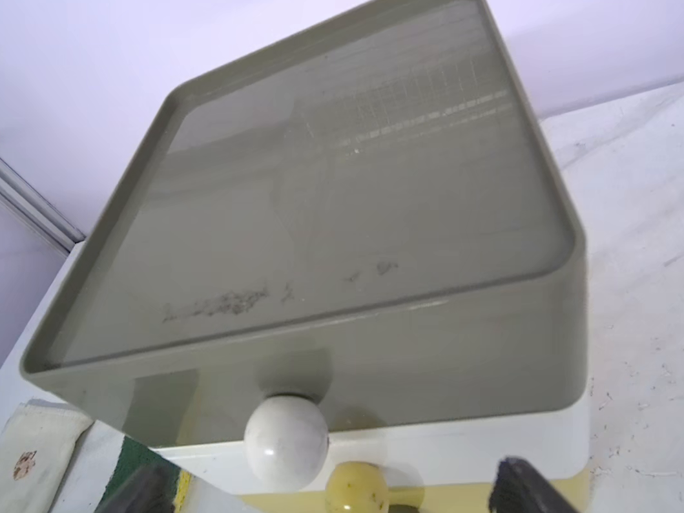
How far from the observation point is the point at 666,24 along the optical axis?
1.311ft

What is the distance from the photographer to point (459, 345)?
125mm

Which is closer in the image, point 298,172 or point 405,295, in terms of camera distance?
point 405,295

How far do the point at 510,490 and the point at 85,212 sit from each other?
29.56 inches

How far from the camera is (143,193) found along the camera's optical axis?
22.8 cm

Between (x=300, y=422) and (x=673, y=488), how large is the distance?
9.02 inches

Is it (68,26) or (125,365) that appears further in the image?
(68,26)

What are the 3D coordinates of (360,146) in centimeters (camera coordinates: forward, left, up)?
(17.7, -0.7, 4.2)

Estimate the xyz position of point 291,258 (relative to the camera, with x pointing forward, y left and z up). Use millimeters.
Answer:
(153, 18, 0)

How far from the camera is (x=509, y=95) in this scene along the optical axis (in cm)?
15.7

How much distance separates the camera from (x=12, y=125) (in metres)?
0.57

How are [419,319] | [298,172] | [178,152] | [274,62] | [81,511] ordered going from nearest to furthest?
[419,319], [298,172], [178,152], [274,62], [81,511]

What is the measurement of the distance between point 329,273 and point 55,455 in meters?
0.43

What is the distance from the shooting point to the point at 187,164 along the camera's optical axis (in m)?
0.23

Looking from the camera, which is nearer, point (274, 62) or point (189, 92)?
point (274, 62)

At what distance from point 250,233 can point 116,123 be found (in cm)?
48.1

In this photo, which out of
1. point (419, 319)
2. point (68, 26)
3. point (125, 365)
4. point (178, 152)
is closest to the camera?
point (419, 319)

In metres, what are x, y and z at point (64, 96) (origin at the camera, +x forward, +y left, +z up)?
(0.528, 0.350, 0.188)

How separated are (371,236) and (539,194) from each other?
0.05 m

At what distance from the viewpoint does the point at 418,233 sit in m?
0.14

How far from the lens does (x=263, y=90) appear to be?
0.810ft

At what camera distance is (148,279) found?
0.590 feet

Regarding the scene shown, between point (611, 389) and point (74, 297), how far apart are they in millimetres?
311
